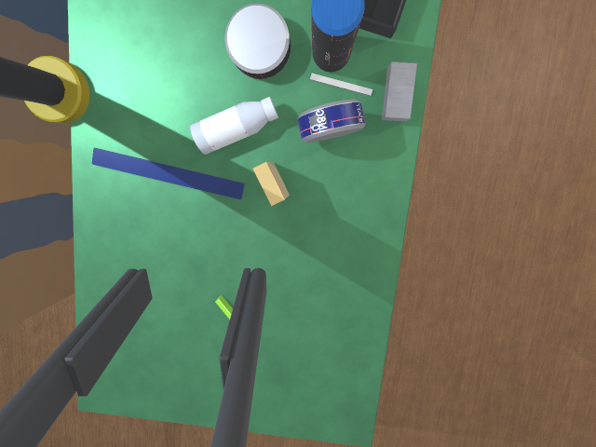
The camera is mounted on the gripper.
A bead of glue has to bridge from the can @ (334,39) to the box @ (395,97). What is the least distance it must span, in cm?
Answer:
5.4 cm
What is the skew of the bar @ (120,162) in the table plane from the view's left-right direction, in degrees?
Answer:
13 deg
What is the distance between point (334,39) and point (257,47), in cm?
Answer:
13.0 cm
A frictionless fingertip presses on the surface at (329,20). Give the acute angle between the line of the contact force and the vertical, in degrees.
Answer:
1 deg
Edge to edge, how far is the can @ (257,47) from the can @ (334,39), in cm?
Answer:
3.0 cm
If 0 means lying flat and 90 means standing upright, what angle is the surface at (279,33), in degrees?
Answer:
1 deg
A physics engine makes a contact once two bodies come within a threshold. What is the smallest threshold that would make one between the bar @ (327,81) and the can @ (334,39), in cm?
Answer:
0.7 cm
